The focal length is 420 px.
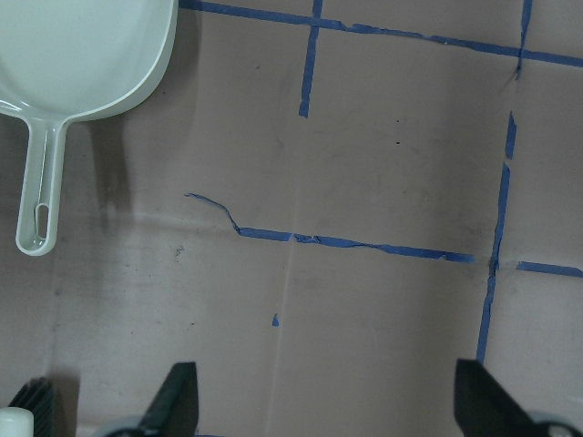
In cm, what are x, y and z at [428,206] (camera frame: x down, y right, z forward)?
(-1.4, 15.2, 47.8)

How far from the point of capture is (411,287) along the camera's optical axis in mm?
483

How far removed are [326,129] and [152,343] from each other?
1.009ft

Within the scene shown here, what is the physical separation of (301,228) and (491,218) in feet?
0.71

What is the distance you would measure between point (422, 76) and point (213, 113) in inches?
9.25

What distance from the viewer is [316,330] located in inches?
18.92

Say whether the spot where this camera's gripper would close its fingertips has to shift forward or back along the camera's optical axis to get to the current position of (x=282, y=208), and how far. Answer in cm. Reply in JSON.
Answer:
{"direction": "forward", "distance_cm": 31.2}

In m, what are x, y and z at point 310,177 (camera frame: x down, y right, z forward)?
(-0.045, 0.019, 0.472)

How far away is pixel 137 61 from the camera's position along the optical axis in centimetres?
45.8

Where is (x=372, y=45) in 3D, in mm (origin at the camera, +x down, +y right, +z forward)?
(-191, 87, 468)

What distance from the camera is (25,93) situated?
456 mm

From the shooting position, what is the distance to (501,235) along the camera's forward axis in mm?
484

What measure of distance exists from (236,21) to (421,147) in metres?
0.25

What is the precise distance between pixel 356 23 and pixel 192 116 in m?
0.21

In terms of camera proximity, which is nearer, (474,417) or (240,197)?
(474,417)

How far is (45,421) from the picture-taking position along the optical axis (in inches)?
17.67

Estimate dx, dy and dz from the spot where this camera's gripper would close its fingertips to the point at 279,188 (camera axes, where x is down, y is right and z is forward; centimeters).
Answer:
(-9.1, -2.8, 31.1)

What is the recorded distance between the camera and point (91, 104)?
45.9 centimetres

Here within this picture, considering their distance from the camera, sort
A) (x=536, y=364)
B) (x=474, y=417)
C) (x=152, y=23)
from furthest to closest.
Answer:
(x=536, y=364) > (x=152, y=23) > (x=474, y=417)

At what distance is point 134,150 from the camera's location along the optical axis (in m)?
0.46

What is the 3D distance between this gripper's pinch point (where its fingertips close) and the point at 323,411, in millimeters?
364

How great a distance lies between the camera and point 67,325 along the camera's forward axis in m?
0.47

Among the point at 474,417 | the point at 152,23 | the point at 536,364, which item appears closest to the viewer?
the point at 474,417

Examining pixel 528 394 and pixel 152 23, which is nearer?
pixel 152 23

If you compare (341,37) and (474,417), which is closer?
(474,417)

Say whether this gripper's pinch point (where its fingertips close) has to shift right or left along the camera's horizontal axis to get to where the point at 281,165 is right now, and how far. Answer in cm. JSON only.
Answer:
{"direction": "left", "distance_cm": 2.6}

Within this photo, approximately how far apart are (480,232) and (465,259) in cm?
3.4
